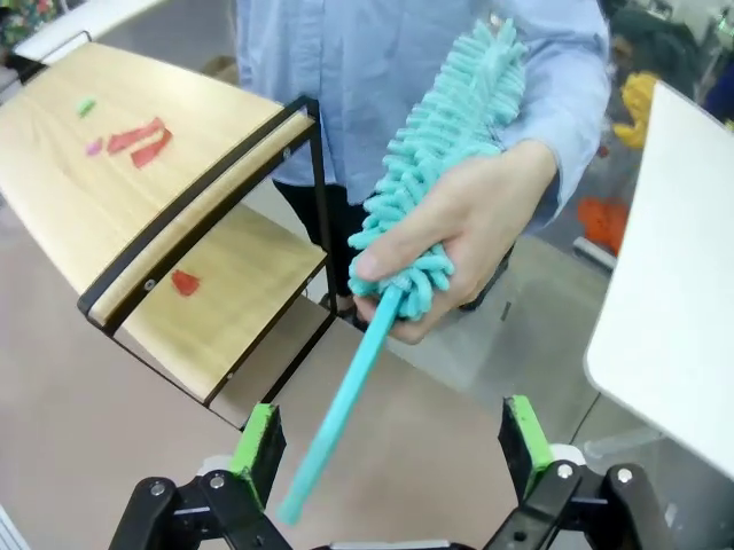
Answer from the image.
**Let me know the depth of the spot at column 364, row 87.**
46.4 cm

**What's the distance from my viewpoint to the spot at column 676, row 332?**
58.2 cm

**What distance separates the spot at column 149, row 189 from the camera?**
24.7 cm

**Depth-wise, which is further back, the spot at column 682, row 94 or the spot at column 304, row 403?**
the spot at column 682, row 94

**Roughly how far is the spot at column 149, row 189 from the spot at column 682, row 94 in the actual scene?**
204.9 cm

